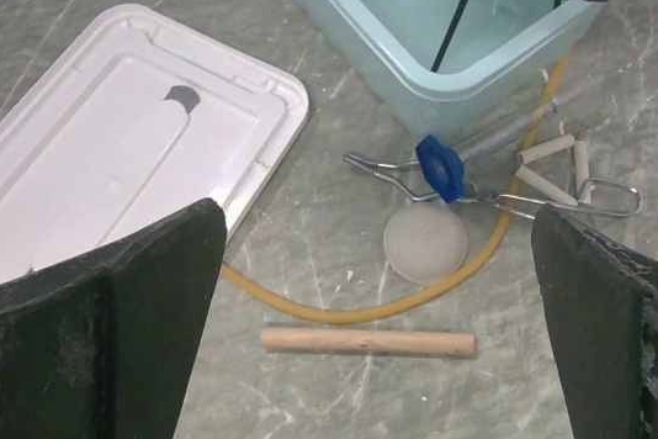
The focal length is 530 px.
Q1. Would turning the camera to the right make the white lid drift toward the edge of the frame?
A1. yes

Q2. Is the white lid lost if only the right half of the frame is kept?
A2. yes

